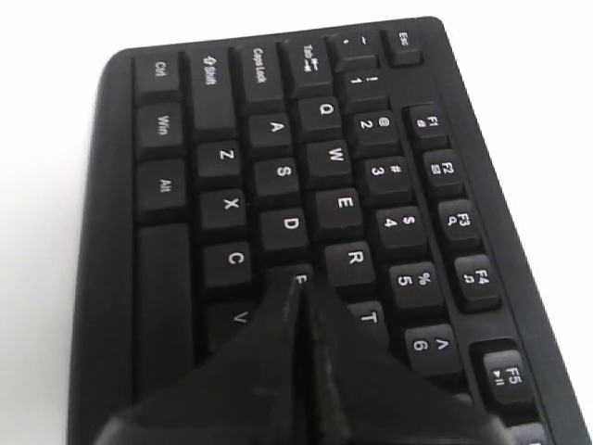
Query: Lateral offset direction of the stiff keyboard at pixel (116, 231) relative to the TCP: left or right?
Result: It's left for the stiff keyboard at pixel (116, 231).
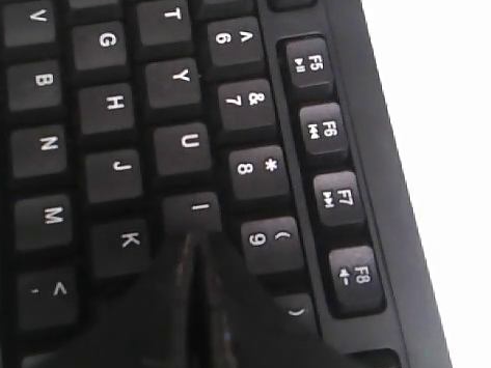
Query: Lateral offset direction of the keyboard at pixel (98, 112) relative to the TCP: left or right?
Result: It's left for the keyboard at pixel (98, 112).
